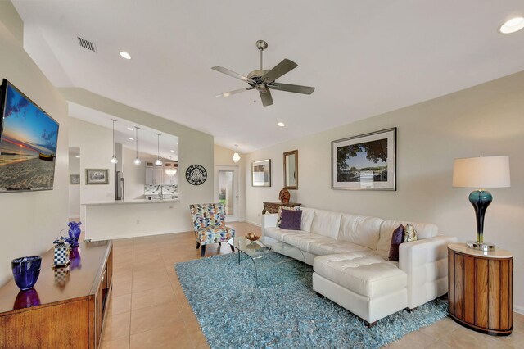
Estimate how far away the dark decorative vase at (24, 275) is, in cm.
161.8
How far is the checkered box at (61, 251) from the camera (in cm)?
207.2
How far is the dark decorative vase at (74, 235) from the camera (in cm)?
272.1
